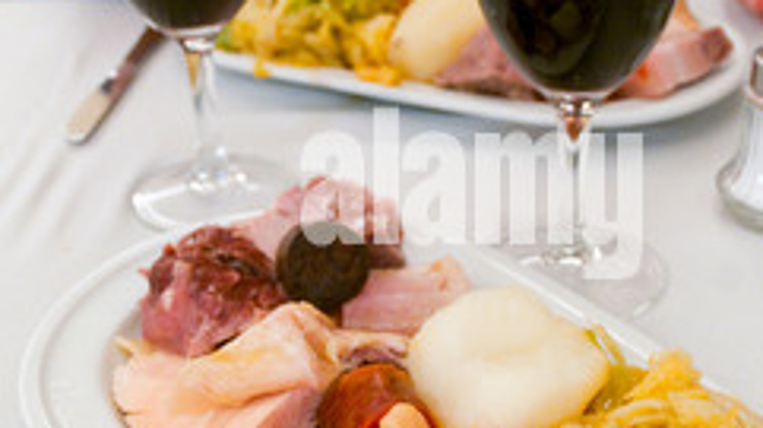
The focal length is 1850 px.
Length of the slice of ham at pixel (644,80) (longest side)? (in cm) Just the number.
12.2
